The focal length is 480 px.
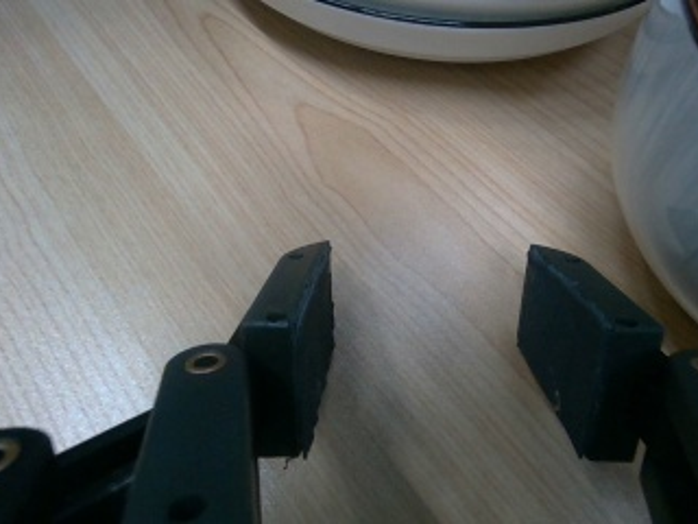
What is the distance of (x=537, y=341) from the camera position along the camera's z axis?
3.47 inches

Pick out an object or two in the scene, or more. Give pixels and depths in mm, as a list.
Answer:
- plate (454, 27): 118 mm

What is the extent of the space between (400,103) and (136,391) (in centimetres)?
10.9

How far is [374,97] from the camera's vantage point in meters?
0.15

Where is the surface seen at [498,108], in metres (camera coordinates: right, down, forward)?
(0.048, -0.049, 0.149)

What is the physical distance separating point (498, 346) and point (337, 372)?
38 millimetres

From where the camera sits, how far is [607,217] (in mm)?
127

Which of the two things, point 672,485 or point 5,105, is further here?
point 5,105

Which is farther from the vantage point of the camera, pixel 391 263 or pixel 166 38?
pixel 166 38

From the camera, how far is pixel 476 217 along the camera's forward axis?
127 millimetres

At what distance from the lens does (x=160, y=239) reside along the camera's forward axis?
0.12 metres

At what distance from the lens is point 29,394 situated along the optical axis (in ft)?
0.34

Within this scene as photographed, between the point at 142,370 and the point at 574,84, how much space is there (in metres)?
0.15

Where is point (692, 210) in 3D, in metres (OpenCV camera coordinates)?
(0.053, -0.008, 0.069)

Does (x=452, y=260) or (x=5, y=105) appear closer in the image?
(x=452, y=260)

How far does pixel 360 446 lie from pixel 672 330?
7.9 cm

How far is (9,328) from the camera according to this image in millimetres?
113

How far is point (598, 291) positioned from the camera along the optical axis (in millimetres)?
74
